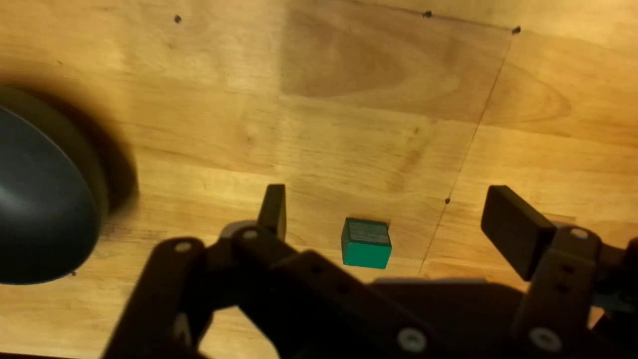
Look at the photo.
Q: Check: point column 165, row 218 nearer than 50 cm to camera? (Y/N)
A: Y
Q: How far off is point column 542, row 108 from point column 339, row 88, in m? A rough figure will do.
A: 0.17
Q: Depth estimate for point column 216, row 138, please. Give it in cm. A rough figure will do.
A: 32
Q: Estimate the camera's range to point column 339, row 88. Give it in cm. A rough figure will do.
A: 30
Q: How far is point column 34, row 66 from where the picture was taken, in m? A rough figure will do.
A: 0.29
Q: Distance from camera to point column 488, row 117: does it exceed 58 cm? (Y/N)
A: N
